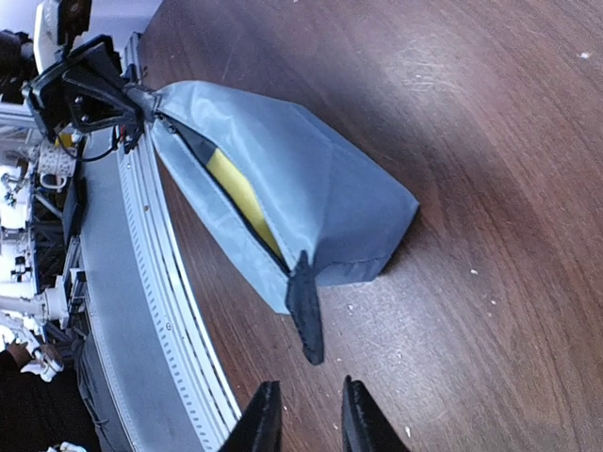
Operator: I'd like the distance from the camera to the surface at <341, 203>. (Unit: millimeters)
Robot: ~141 millimeters
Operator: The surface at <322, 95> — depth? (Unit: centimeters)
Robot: ~23.9 centimeters
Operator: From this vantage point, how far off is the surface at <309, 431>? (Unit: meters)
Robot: ~0.244 meters
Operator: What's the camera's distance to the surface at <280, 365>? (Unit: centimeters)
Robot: ~26.5 centimeters
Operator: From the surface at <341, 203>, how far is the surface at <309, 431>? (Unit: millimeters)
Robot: ~220 millimeters
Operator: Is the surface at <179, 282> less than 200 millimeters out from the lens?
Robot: no
